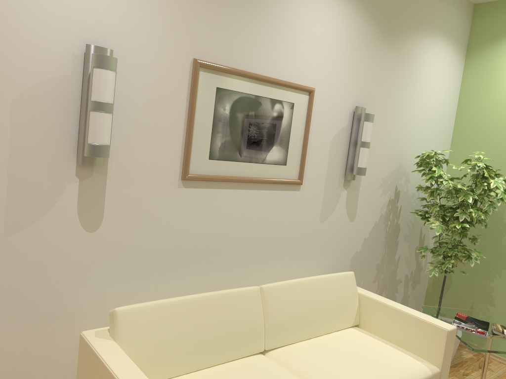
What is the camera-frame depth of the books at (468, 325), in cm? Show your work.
Opposite edges: (454, 318), (487, 330)
Physical size across the view ≈ 26.0 cm
Size in pixels = √((487 − 454)² + (330 − 318)²) = 35 px
Focal length ≈ 440 px
Distance from the camera = focal length × physical size / size in pixels = 440 × 26.0 / 35 = 326.9 cm
